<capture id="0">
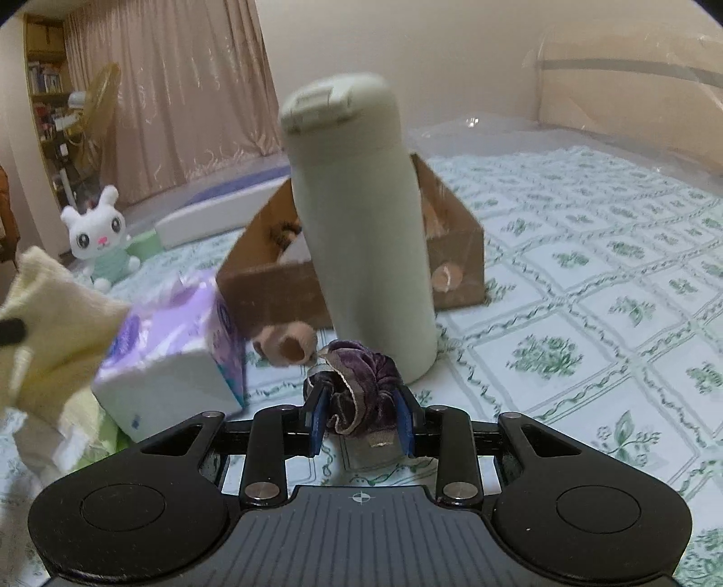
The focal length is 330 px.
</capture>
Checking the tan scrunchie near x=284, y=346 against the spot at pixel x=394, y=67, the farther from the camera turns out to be the spot at pixel x=394, y=67.
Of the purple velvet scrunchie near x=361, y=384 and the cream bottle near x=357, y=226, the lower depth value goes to the purple velvet scrunchie.
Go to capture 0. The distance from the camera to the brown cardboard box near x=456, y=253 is 24.0 cm.
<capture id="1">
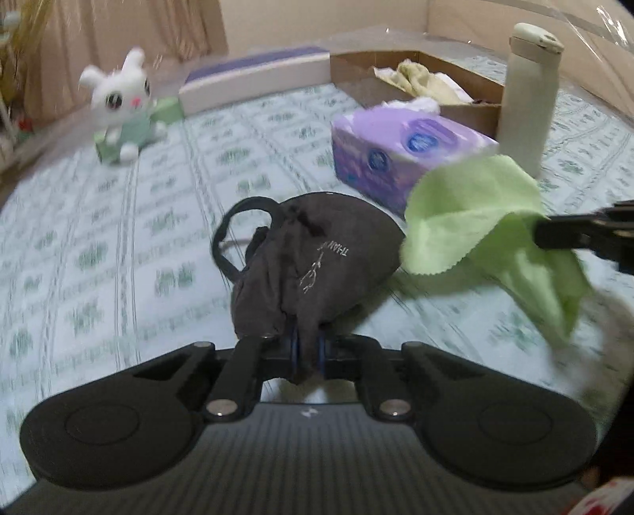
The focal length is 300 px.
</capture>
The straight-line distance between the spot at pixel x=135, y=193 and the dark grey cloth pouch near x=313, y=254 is 29.6 cm.
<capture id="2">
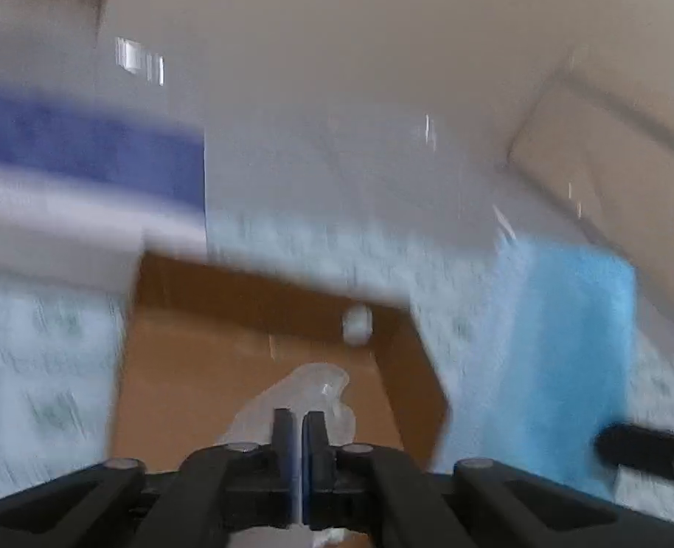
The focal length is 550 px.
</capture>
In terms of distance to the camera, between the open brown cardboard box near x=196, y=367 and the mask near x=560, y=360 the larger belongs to the open brown cardboard box.
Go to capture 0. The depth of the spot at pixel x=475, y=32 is 106.2 cm.
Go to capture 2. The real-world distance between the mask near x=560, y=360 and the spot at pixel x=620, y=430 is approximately 4.1 cm.
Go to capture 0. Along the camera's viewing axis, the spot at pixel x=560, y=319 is 22.2 cm out.
